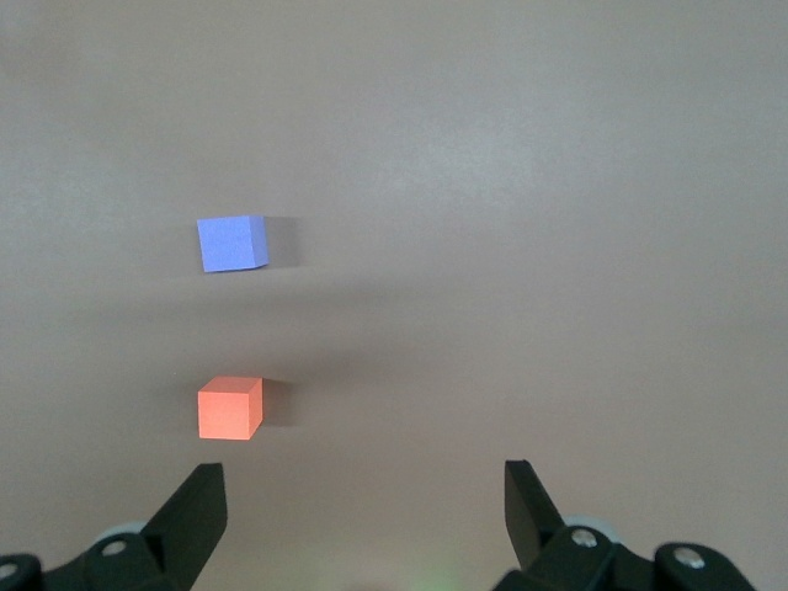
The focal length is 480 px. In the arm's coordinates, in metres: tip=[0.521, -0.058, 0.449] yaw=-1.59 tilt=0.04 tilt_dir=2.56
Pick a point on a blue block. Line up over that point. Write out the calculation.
Blue block: at (234, 245)
Spot straight below the gripper: (393, 291)
Offset right in the picture ~ -0.176 m
Offset up in the picture ~ 0.063 m
Picture right, in the arm's axes = (cos(yaw), sin(yaw)) = (cos(-1.59), sin(-1.59)) = (-0.019, -1.000)
Picture up, in the arm's axes = (-sin(yaw), cos(yaw)) = (1.000, -0.019)
Move = offset right * picture right + offset up * picture up = -0.176 * (-0.019, -1.000) + 0.063 * (1.000, -0.019) = (0.066, 0.175) m
New position = tip + move = (0.521, -0.058) + (0.066, 0.175) = (0.587, 0.117) m
Length of the move = sqrt(0.066**2 + 0.175**2) = 0.187 m
Lined up already (within 0.02 m)? 0.187 >= 0.02, so no
